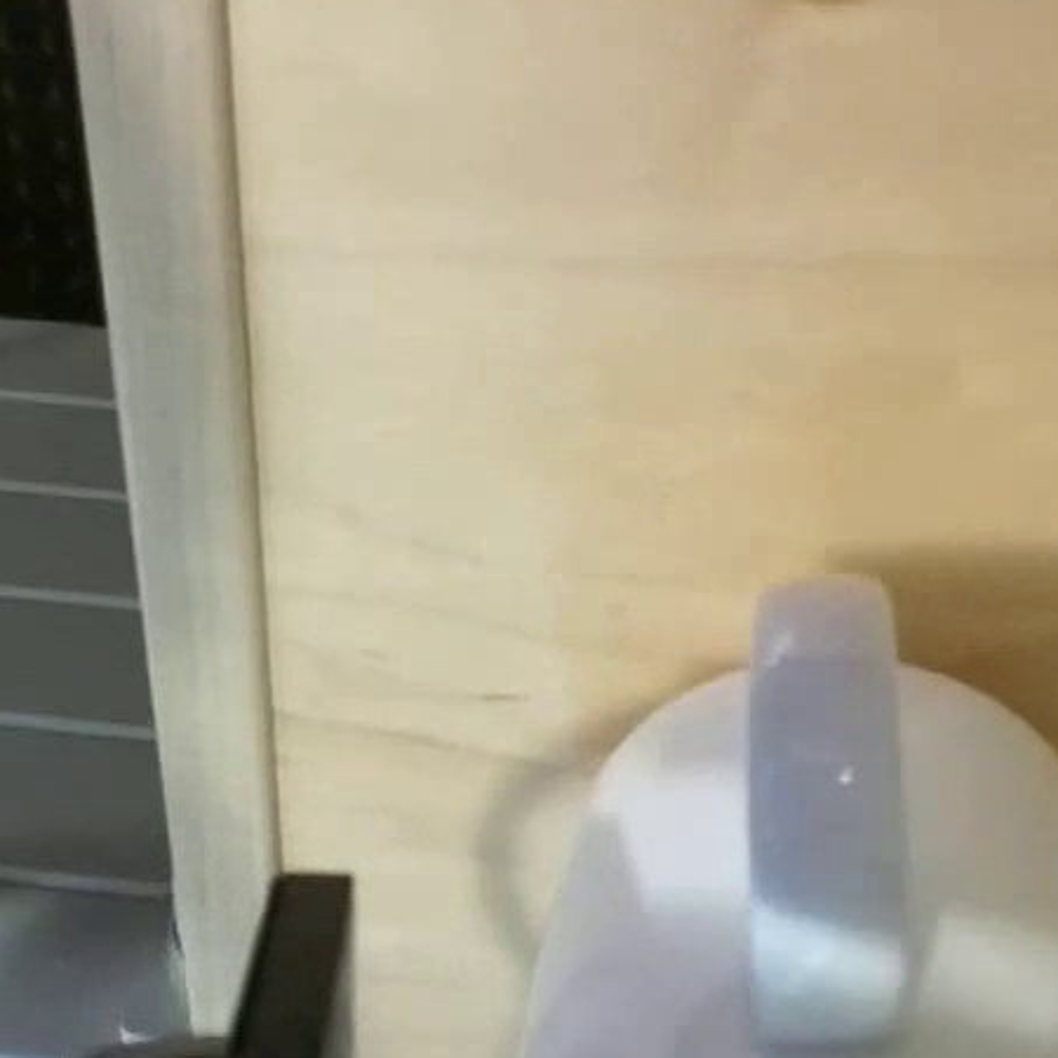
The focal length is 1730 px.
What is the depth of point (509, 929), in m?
0.319
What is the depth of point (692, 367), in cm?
24.5
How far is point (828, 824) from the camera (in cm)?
20.7
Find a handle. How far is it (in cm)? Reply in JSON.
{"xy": [821, 704], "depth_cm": 21.7}
